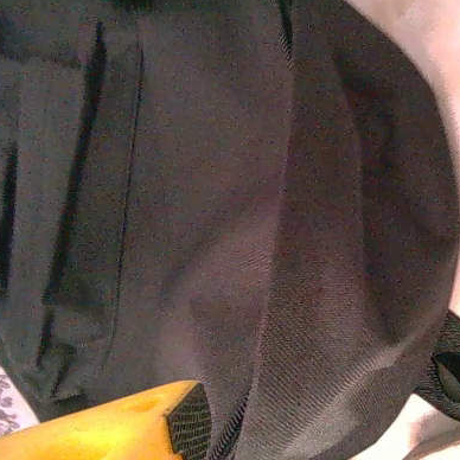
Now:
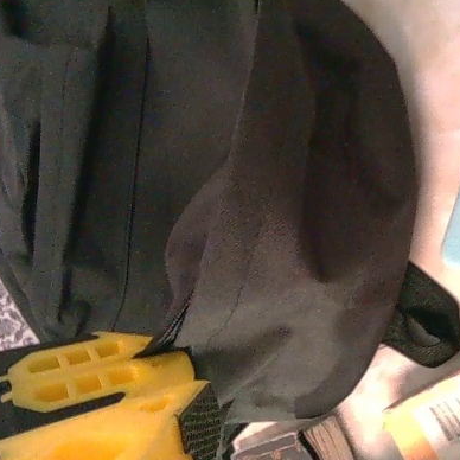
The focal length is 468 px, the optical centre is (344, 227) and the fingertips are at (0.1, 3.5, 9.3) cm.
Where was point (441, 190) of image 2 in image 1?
out of view
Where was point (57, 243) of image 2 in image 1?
[37, 281]
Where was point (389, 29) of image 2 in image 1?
[414, 52]
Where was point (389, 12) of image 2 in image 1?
[413, 34]
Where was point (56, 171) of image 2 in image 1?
[36, 200]
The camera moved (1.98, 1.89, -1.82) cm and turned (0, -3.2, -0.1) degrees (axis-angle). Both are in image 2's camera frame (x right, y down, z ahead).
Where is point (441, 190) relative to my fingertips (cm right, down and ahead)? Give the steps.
Same point in image 1: out of view, so can't triangulate
Depth by eye: about 22.2 cm
Right of the camera = (x - centre x) * depth / focal length = (441 - 344) * 22.2 / 468 = 4.6 cm
Down from the camera = (y - centre y) * depth / focal length = (190 - 227) * 22.2 / 468 = -1.8 cm
Offset = (right, down, depth) - fingertips = (4.6, -1.8, 22.2) - (0.1, 3.5, 9.3) = (4.5, -5.3, 12.9) cm
Between the fingers? no
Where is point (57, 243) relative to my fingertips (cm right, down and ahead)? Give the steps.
Same point in image 1: (37, 281)
Lens distortion: small
Without the rotation = (37, 281) rotated by (0, 3.2, 0.1) degrees = (73, 279)
Shift in y = 279 - 243 = 36 px
Pixels from centre = 279 - 227 = 52 px
Depth = (focal length * move down - pixels from centre * move ahead) / shift = (468 * 1.89 - 52 * (-1.82)) / 36 = (884.52 - (-94.64)) / 36 = 979.16 / 36 = 27.2 cm
Right of the camera: about -16.9 cm
Down from the camera: about 0.9 cm
Offset = (right, down, depth) - fingertips = (-16.9, 0.9, 27.2) - (0.1, 3.5, 9.3) = (-17.0, -2.6, 17.9) cm
Between the fingers? no
